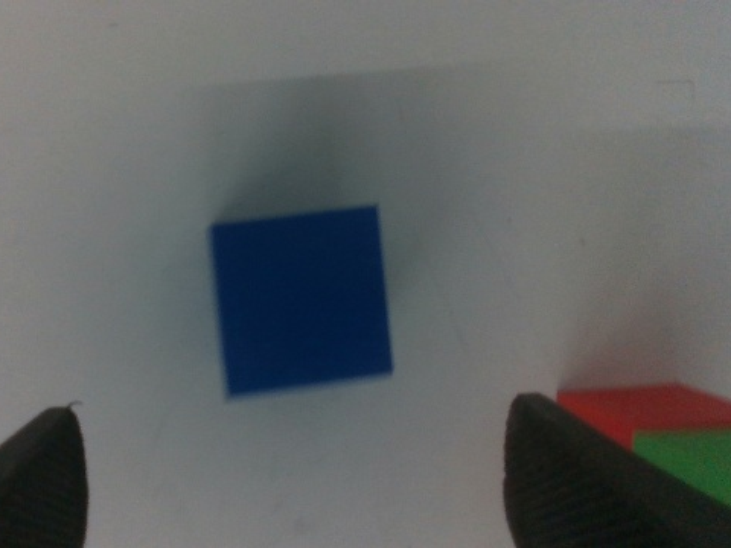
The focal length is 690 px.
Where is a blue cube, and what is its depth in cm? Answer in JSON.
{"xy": [299, 299], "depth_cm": 20.0}
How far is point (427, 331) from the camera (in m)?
0.25
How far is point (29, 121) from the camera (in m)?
0.23
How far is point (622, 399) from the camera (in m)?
0.24
